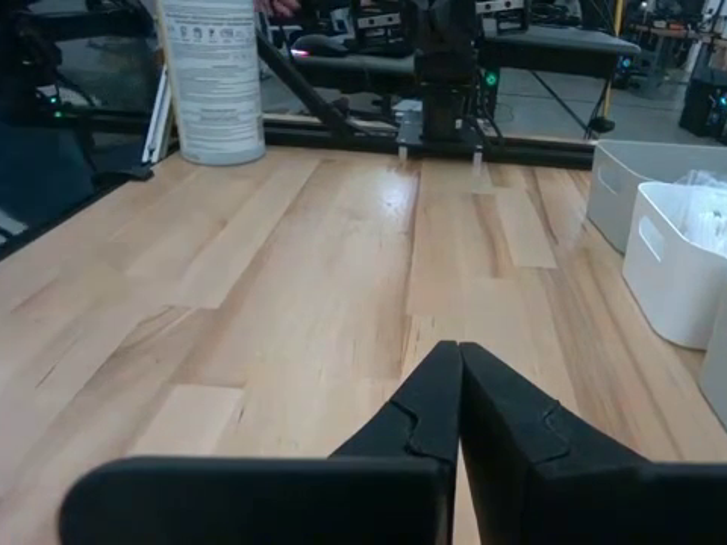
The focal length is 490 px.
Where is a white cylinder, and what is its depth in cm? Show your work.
Location: (208, 38)
Edge pixels: (172, 84), (258, 77)
Span in pixels = √((258 - 172)² + (84 - 77)²) = 86 px
Physical span ≈ 9.9 cm
Distance from the camera = focal length × physical span / span in pixels = 490 × 9.9 / 86 = 56.4 cm
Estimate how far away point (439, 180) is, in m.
0.633
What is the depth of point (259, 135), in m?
0.645
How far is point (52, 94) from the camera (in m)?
0.717
